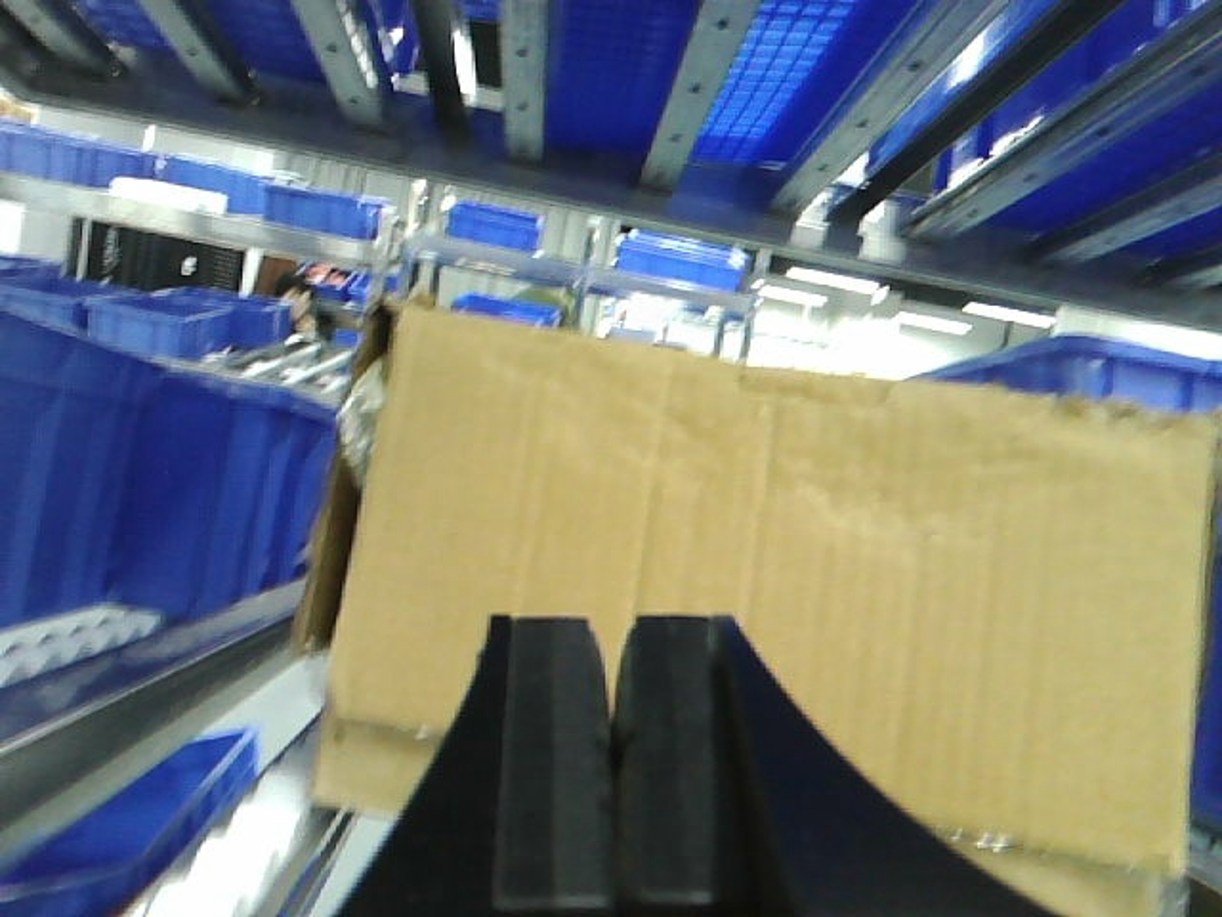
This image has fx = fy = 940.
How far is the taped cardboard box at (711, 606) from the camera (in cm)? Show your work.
Physical size ≈ 33.3 cm
Edges: (319, 553), (1195, 673)
Apparent size = √((1195 − 319)² + (673 − 553)²) = 884 px
Depth = focal length × physical size ÷ apparent size = 940 × 33.3 ÷ 884 = 35.4 cm
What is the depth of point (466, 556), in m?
0.353
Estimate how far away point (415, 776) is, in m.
0.353
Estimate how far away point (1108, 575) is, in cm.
34.9
